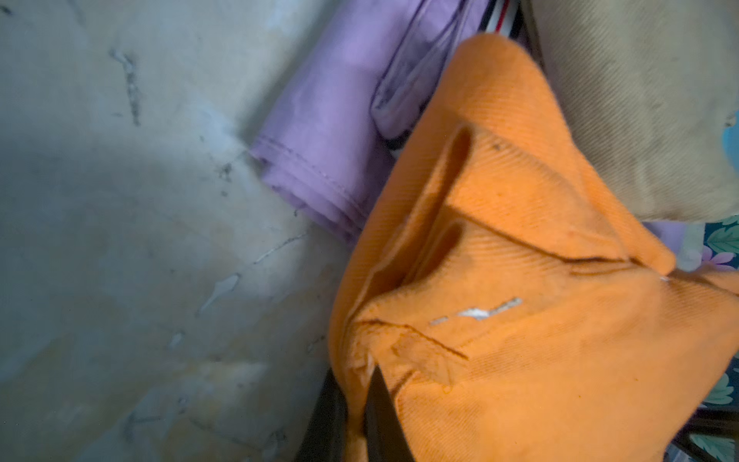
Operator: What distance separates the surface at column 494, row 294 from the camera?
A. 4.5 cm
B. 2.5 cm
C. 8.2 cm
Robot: C
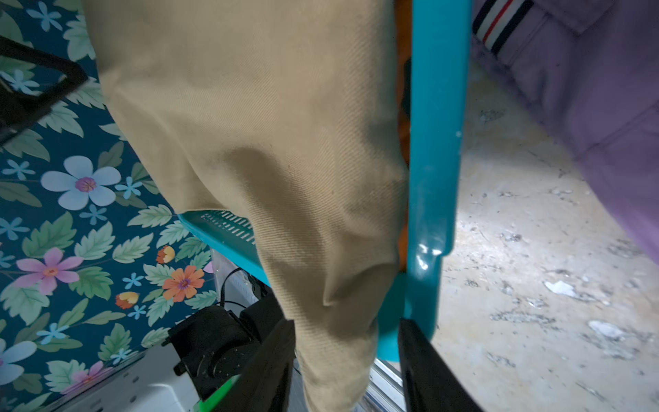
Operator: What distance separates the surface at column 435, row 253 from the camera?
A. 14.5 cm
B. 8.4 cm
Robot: B
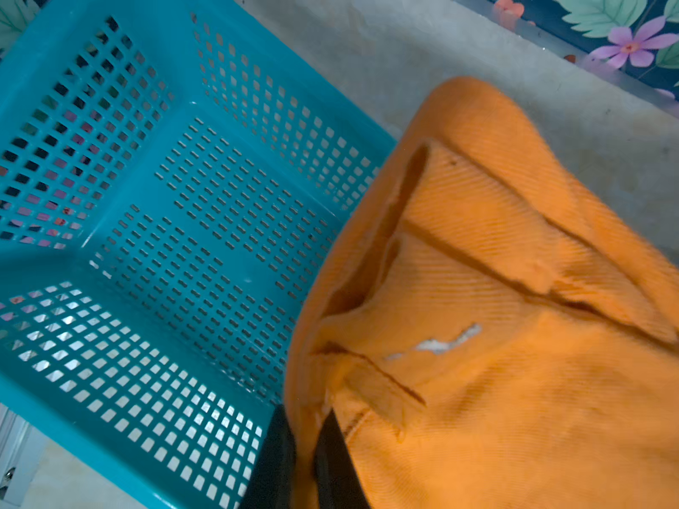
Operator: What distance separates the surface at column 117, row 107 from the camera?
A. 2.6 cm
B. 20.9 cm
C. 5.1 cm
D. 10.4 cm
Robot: B
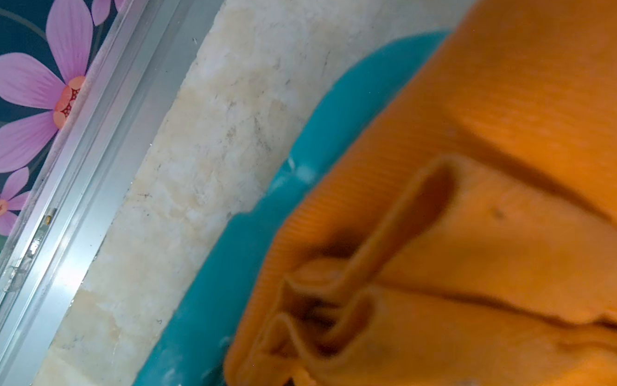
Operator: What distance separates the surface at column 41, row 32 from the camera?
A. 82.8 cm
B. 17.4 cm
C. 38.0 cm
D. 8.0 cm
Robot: B
